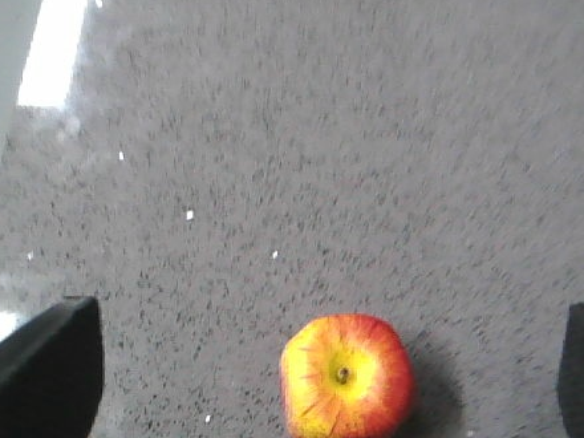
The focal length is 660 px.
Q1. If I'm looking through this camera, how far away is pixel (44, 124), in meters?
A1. 0.468m

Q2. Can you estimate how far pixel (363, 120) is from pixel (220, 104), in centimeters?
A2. 10.2cm

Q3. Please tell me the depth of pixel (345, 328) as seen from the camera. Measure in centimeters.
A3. 33.0cm

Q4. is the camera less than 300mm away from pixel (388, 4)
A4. no

